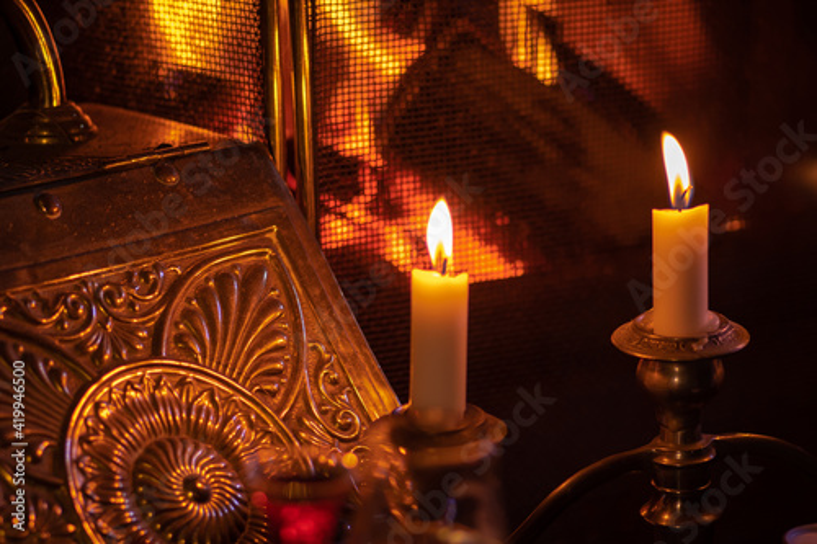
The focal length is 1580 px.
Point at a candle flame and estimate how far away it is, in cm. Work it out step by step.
Pixel: (677, 172)
Opposite edges: (669, 133), (683, 208)
Apparent span = sqrt((683 - 669)^2 + (208 - 133)^2) = 76 px
Real span ≈ 3.2 cm
Depth = focal length * real span / apparent span = 1580 * 3.2 / 76 = 66.5 cm
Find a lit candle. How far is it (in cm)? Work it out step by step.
Pixel: (438, 332)
Opposite edges: (438, 428), (440, 200)
Apparent span = sqrt((440 - 438)^2 + (428 - 200)^2) = 228 px
Real span ≈ 8.4 cm
Depth = focal length * real span / apparent span = 1580 * 8.4 / 228 = 58.2 cm
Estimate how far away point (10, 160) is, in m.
0.766
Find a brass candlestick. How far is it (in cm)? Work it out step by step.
Pixel: (430, 479)
Opposite edges: (361, 505), (500, 453)
Apparent span = sqrt((500 - 361)^2 + (505 - 453)^2) = 148 px
Real span ≈ 5.4 cm
Depth = focal length * real span / apparent span = 1580 * 5.4 / 148 = 57.6 cm
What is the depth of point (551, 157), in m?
0.980
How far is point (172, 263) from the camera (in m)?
0.762
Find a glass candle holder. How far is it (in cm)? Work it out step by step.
Pixel: (303, 494)
Opposite edges: (268, 450), (339, 541)
Apparent span = sqrt((339 - 268)^2 + (541 - 450)^2) = 115 px
Real span ≈ 4.7 cm
Depth = focal length * real span / apparent span = 1580 * 4.7 / 115 = 64.6 cm
